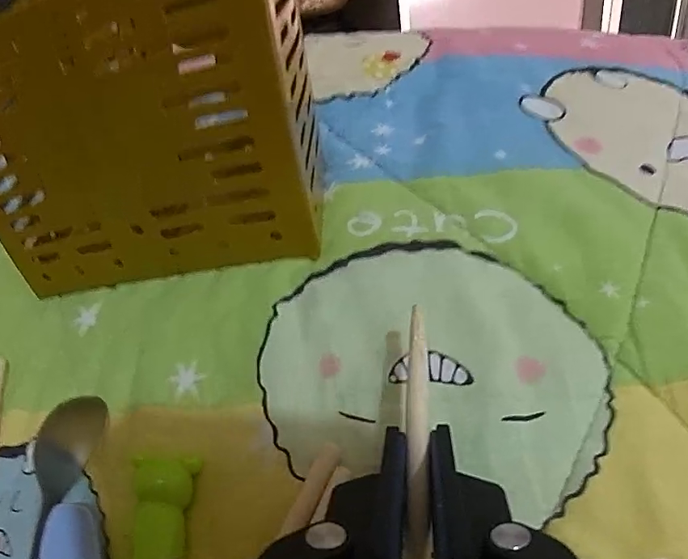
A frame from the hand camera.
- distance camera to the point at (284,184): 7 in.
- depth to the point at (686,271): 6 in.
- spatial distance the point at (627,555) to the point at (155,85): 8 in.
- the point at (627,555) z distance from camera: 4 in.
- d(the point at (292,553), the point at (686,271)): 7 in.
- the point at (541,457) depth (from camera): 5 in.
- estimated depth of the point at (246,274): 8 in.
